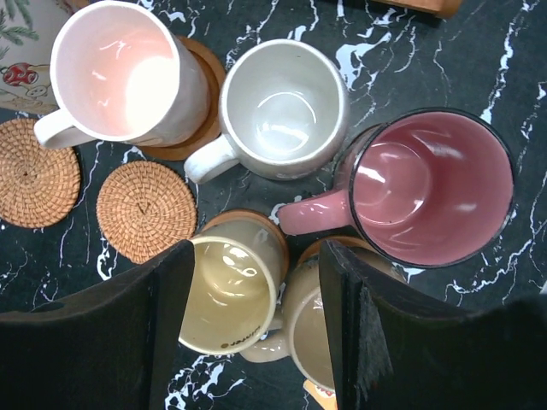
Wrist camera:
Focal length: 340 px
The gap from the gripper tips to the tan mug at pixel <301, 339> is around 13 cm.
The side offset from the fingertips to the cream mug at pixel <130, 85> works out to 11 cm to the left.
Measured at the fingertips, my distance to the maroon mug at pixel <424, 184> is 19 cm.
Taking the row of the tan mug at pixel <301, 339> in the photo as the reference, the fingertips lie above it.
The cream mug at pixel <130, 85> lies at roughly 27 cm from the camera.
